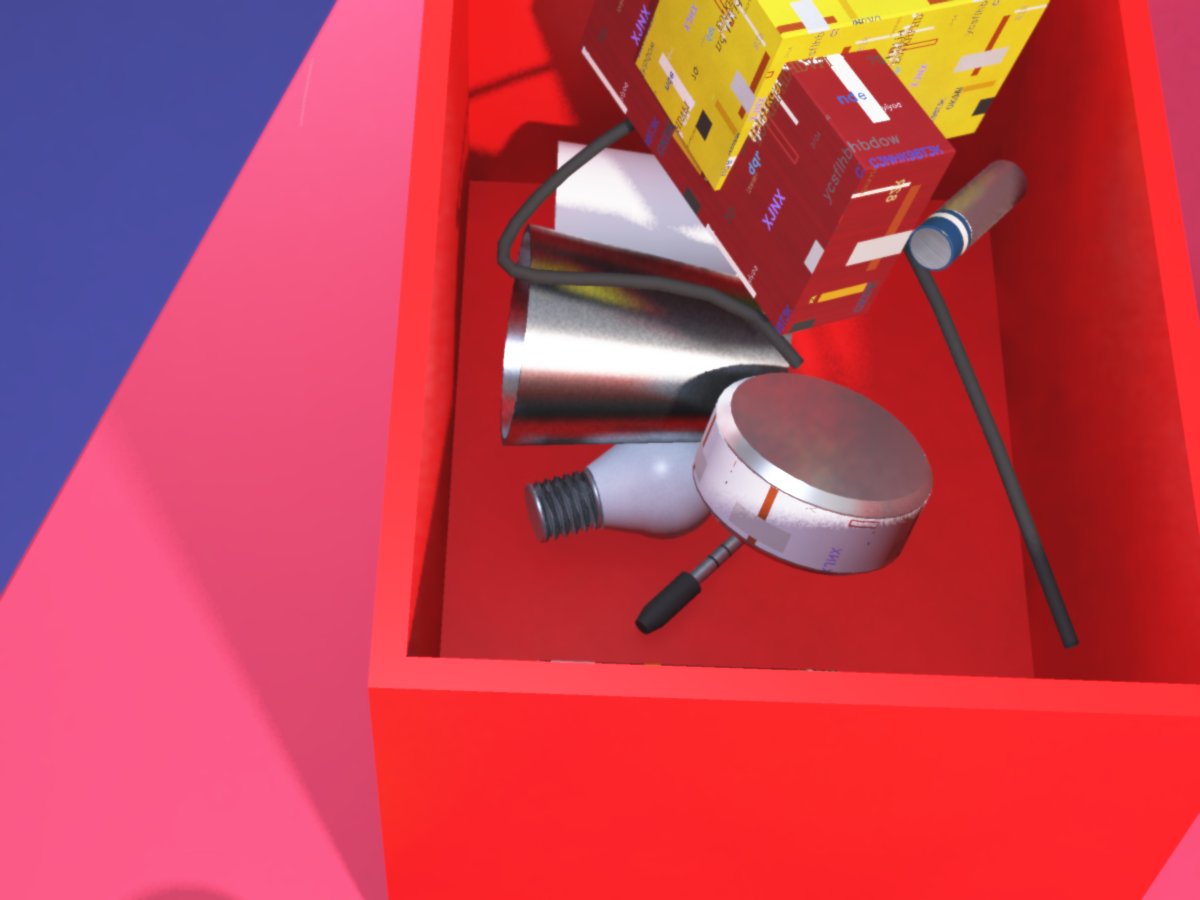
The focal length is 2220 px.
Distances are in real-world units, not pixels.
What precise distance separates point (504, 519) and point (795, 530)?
6.86 inches

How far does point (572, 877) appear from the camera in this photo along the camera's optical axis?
75.8 cm

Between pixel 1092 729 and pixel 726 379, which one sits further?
pixel 726 379

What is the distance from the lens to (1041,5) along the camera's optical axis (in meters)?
0.81

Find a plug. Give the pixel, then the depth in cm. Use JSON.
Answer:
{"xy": [683, 589], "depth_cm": 89.9}

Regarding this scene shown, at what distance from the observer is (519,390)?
83.5cm

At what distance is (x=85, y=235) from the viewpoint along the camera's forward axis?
1936 millimetres

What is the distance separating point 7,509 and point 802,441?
44.12 inches

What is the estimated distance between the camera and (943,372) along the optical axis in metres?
0.98

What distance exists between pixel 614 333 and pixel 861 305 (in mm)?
94

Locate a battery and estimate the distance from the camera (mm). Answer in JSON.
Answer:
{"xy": [967, 215], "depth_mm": 826}

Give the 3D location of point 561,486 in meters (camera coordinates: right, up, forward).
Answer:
(-0.015, -0.015, 0.894)

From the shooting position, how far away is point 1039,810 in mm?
705

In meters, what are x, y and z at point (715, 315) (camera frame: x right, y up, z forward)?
(0.044, 0.051, 0.850)

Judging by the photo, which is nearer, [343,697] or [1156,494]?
[1156,494]

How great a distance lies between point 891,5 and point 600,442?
0.21m

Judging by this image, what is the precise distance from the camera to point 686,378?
84.6 cm

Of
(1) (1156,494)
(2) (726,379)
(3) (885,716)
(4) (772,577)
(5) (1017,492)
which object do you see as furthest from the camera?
(4) (772,577)

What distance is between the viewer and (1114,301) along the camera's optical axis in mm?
793
